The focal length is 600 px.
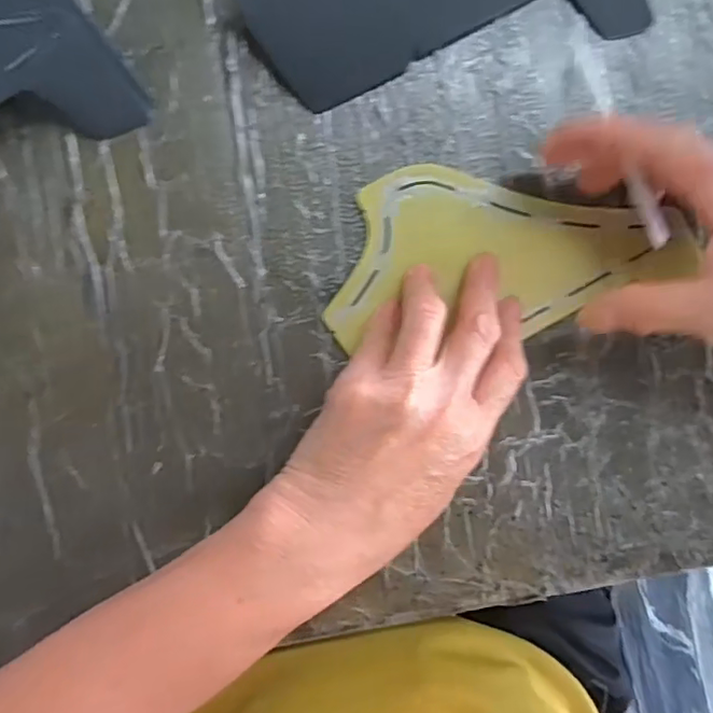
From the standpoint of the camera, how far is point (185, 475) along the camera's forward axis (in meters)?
0.297

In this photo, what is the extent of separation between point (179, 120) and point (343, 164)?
0.080m

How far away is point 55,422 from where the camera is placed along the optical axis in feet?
0.966

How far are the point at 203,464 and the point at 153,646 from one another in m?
0.087

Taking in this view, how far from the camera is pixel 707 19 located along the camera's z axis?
0.974 feet

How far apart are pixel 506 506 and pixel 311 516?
0.118 m

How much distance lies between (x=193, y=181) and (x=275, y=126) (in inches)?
1.87

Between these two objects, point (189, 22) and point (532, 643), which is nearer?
point (189, 22)

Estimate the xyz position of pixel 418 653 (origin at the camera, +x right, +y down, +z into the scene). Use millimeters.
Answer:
(34, 162, 327)

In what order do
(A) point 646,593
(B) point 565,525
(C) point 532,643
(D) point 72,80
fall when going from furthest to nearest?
(A) point 646,593
(C) point 532,643
(B) point 565,525
(D) point 72,80

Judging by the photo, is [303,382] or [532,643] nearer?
[303,382]

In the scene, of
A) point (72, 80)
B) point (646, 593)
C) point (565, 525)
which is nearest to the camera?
point (72, 80)

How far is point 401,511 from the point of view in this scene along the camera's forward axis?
243mm

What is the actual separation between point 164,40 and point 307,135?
0.078 metres

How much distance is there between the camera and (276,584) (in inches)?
9.14

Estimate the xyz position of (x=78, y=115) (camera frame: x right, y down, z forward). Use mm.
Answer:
(-128, -111, 285)

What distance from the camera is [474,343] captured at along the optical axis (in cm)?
25.6

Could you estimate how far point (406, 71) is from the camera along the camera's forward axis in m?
0.296

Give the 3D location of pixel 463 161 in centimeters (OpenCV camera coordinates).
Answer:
(5.4, -9.8, 30.0)

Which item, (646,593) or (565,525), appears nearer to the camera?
(565,525)

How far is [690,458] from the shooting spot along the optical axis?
0.307 metres

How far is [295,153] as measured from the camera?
0.296m

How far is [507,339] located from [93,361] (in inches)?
7.76
